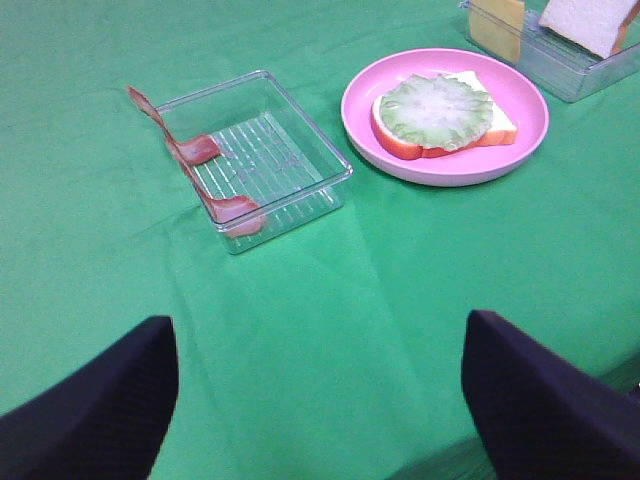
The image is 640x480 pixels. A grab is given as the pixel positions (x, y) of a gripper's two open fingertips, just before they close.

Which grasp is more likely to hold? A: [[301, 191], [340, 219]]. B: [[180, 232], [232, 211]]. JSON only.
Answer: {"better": "A", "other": "off_balance"}

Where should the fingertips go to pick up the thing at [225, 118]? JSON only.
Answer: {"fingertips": [[176, 191], [204, 180]]}

